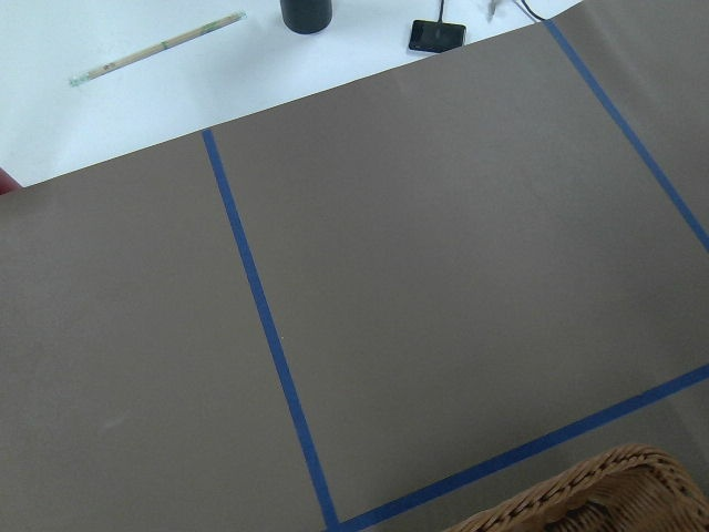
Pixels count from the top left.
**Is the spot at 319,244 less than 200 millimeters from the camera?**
no

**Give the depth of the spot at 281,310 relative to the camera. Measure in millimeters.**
approx. 458 millimeters

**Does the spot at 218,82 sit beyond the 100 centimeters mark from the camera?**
no

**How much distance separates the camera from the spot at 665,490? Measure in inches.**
approx. 13.4 inches

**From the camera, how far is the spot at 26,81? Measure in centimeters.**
approx. 69.2 centimeters

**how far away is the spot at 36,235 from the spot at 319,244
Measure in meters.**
approx. 0.271 meters

